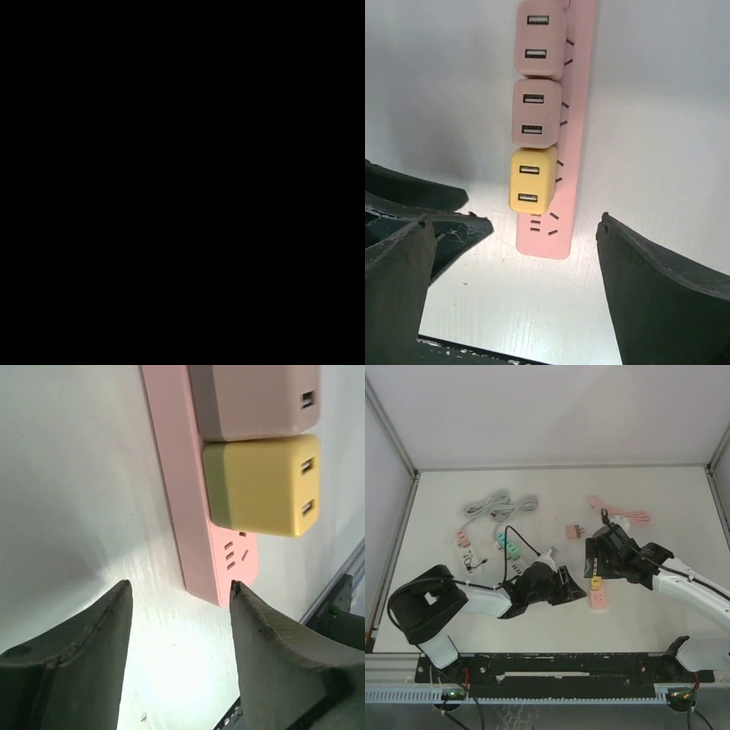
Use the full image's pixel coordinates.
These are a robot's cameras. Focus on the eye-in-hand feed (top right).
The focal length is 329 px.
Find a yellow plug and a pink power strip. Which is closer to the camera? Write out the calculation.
Yellow plug: at (532, 179), depth: about 20.4 cm
Pink power strip: at (578, 114), depth: about 23.4 cm
Comparison: 20.4 < 23.4
Closer: yellow plug
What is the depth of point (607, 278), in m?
0.132
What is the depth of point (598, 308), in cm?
29.3
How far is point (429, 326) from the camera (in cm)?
33.4
